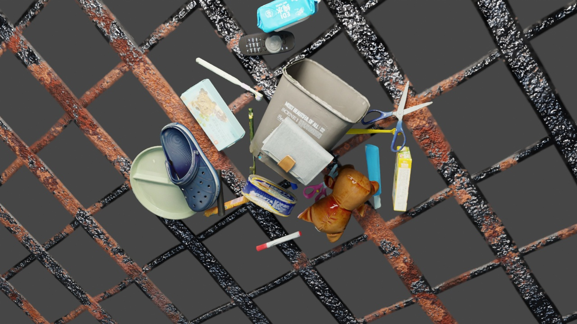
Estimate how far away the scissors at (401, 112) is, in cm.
98.5
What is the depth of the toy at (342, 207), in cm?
105.9
